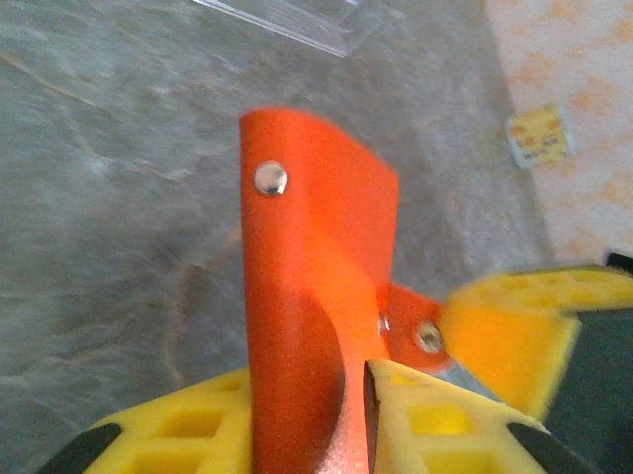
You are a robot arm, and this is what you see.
For this image, determine the depth of the spot at column 517, row 385. I need it in m. No need to be exact.
0.11 m
For this image, determine the depth of the spot at column 239, row 331. I need it in m. No need to be exact.
0.14 m
For this image, determine the depth of the spot at column 410, row 417. I need it in m. No need to be exact.
0.07 m
For this image, determine the depth of the spot at column 207, row 137. I need it in m. No need to be exact.
0.15 m
For this image, determine the depth of the spot at column 491, row 103. I need it in m. No need to be exact.
0.48 m
For this image, determine the depth of the spot at column 563, row 197. I need it in m. No need to be exact.
0.58 m
Tell me how far into the scene the spot at column 518, row 123 sits, measured from the camera. I need it in m. No need to be exact.
0.51 m
how far apart the spot at column 207, row 137 and the spot at column 563, row 197
I need it in m. No need to be exact.
0.60 m
